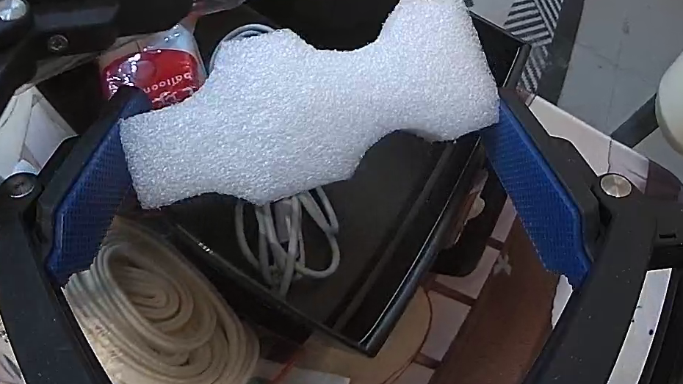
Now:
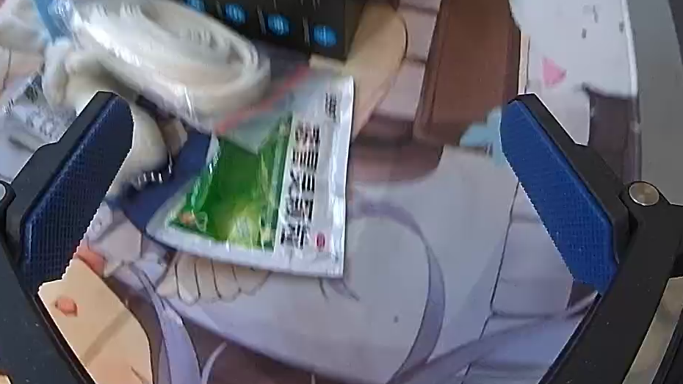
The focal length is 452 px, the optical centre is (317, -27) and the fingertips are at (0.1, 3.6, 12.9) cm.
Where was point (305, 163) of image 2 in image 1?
out of view
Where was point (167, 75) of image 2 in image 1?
out of view
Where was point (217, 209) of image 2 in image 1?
out of view
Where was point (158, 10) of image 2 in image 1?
[133, 255]
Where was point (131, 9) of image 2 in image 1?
[98, 269]
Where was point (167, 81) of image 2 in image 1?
out of view
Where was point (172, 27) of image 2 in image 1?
[148, 289]
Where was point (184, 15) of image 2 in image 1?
[167, 264]
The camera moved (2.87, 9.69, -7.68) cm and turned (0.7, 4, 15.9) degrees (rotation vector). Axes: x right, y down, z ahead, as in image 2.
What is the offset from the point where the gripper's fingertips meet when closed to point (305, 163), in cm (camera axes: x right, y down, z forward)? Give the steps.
Match in image 1: out of view, so can't triangulate
Depth by eye ≈ 16.6 cm
Right of the camera ≈ -0.5 cm
Down from the camera ≈ 7.4 cm
Offset = (right, down, depth) - fingertips = (-0.5, 7.4, 16.6) - (0.1, 3.6, 12.9) = (-0.6, 3.8, 3.7) cm
Between the fingers? no
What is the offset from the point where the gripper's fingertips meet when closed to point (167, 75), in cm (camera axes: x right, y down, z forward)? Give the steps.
Match in image 1: out of view, so can't triangulate
Depth by eye ≈ 15.0 cm
Right of the camera ≈ -5.3 cm
Down from the camera ≈ 3.6 cm
Offset = (right, down, depth) - fingertips = (-5.3, 3.6, 15.0) - (0.1, 3.6, 12.9) = (-5.4, 0.0, 2.1) cm
Between the fingers? no
